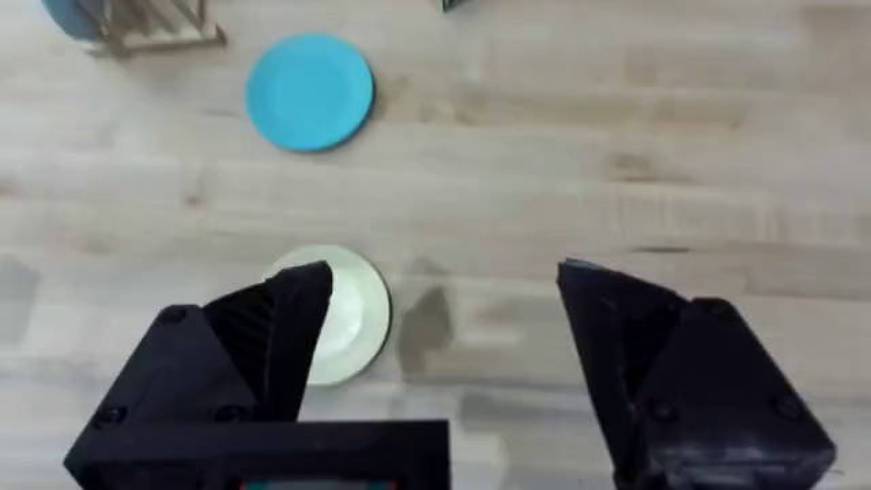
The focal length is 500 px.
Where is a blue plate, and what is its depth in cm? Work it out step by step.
Position in the image: (309, 90)
Opposite edges: (247, 93), (373, 93)
Apparent size = 373 - 247 = 126 px
Real size ≈ 11.4 cm
Depth = focal length * real size / apparent size = 500 * 11.4 / 126 = 45.2 cm
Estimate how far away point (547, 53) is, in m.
0.45
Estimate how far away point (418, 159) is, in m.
0.44
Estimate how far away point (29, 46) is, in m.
0.47
